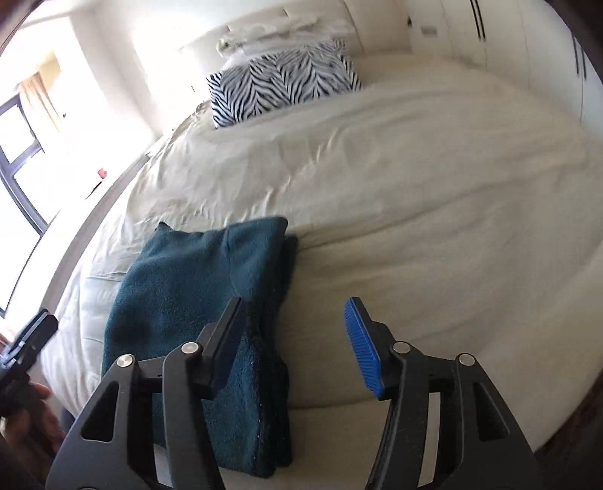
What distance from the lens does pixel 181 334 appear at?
0.510ft

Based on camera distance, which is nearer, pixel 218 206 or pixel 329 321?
pixel 329 321

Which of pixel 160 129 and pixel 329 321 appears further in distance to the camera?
pixel 160 129

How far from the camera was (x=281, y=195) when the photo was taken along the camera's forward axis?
1.046 ft

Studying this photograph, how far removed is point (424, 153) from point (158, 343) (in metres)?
0.407

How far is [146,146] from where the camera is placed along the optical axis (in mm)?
1690

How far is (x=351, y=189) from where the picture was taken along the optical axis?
0.282m

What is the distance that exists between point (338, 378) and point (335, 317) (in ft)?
0.173

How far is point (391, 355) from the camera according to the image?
71mm

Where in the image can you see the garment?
[196, 286]

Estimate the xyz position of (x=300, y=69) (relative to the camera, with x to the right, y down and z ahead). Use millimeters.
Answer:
(23, -530, 572)

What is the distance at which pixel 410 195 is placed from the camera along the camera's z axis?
24.7cm

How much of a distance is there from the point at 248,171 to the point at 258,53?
2.496 ft

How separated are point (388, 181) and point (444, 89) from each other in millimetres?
565

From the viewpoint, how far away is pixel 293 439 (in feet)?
0.417

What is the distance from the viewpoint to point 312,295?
20.8cm

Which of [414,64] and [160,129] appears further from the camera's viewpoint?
[160,129]

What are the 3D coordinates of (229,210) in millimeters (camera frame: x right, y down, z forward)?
(-94, -48, 335)
